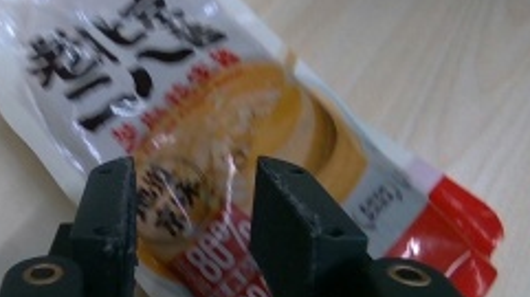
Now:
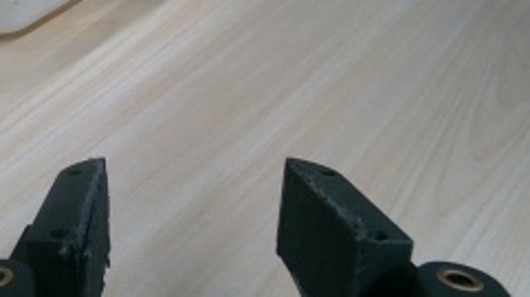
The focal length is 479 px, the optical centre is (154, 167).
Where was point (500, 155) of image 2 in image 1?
[510, 84]
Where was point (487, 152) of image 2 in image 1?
[495, 82]
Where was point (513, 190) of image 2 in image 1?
[525, 128]
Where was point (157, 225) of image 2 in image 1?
hidden
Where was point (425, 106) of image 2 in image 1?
[423, 25]
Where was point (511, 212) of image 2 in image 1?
[523, 156]
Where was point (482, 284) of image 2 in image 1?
on the gripper
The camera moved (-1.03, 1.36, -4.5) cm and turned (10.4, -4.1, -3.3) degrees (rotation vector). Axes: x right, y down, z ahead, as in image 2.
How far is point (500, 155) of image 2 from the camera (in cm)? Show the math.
In image 1: (510, 84)
Lens distortion: small
Without the rotation = (510, 84) rotated by (-10.4, 4.1, 3.3) degrees = (564, 192)
Shift in x = 564 - 500 = 64 px
Pixels from centre = 564 - 154 = 410 px
Depth = (focal length × move right - pixels from centre × move ahead) / shift = (479 × (-1.03) - 410 × (-4.5)) / 64 = (-493.37 - (-1845)) / 64 = 1351.63 / 64 = 21.1 cm
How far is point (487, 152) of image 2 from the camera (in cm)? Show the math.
In image 1: (495, 82)
Lens distortion: small
Without the rotation = (495, 82) rotated by (-10.4, 4.1, 3.3) degrees = (547, 189)
Shift in x = 547 - 487 = 60 px
Pixels from centre = 547 - 154 = 393 px
Depth = (focal length × move right - pixels from centre × move ahead) / shift = (479 × (-1.03) - 393 × (-4.5)) / 60 = (-493.37 - (-1768.5)) / 60 = 1275.13 / 60 = 21.3 cm
